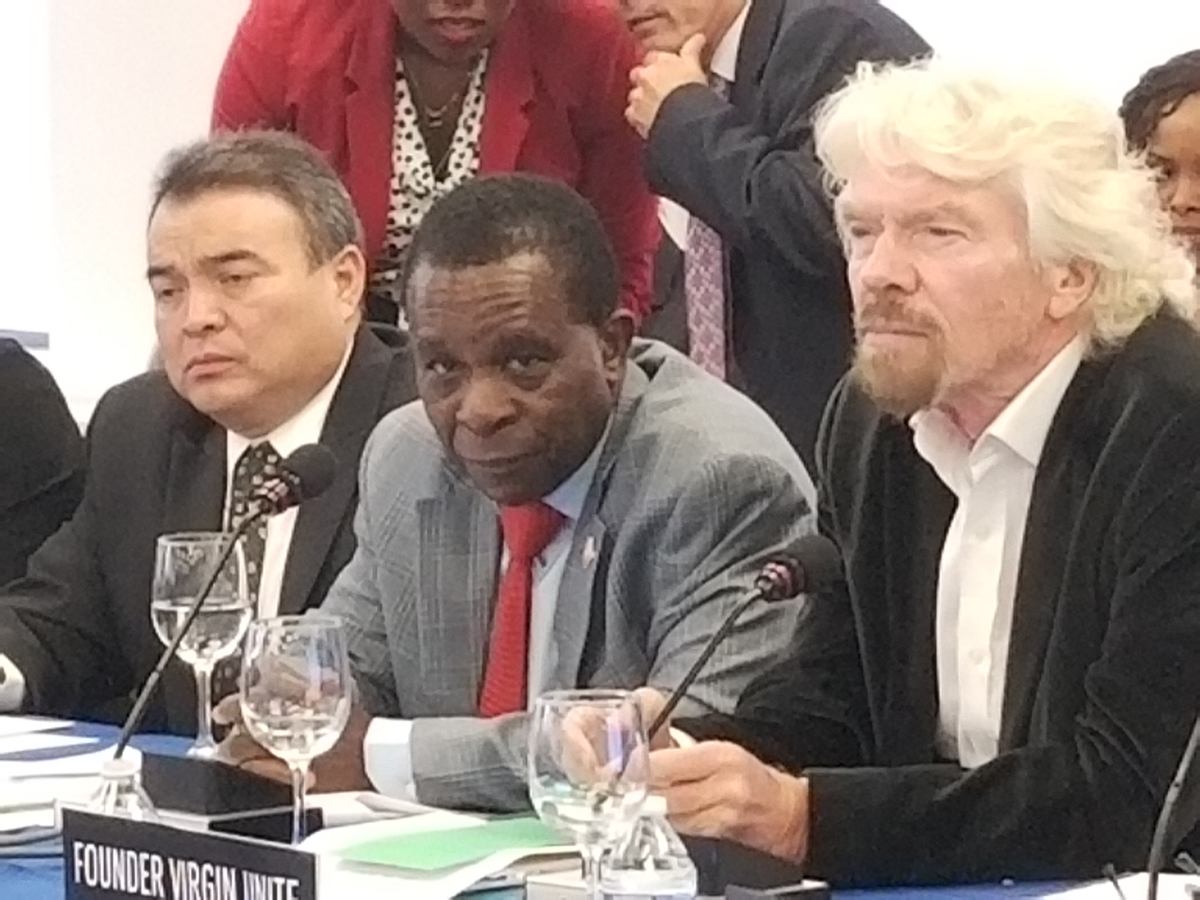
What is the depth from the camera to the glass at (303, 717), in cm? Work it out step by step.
Edges: (296, 616), (296, 845)
Actual span across the line of sight ≈ 17.2 cm
Span in the image = 845 - 616 = 229 px
Focal length ≈ 900 px
Distance = focal length · actual span / span in the image = 900 · 17.2 / 229 = 67.6 cm
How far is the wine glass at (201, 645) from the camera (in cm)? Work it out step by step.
Edges: (201, 532), (201, 757)
Actual span across the line of sight ≈ 18.7 cm
Span in the image = 757 - 532 = 225 px
Distance = focal length · actual span / span in the image = 900 · 18.7 / 225 = 74.8 cm
